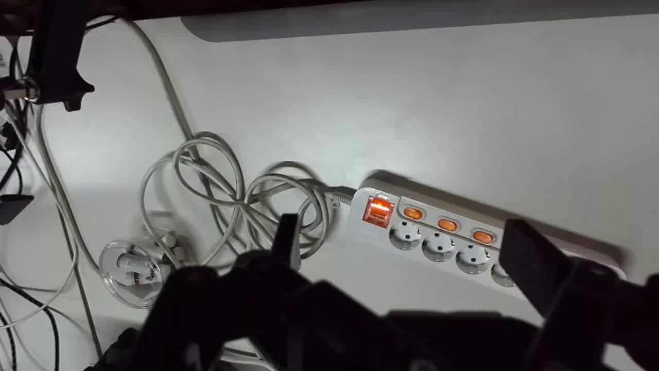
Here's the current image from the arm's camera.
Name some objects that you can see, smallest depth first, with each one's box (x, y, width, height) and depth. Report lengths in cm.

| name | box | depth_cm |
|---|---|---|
| white power strip | [348, 173, 278, 125] | 46.5 |
| white cable | [139, 136, 190, 129] | 56.2 |
| white cable | [119, 19, 127, 236] | 59.3 |
| white power strip | [0, 38, 13, 39] | 59.4 |
| black cable | [0, 38, 28, 156] | 63.3 |
| white cable | [36, 106, 65, 171] | 65.9 |

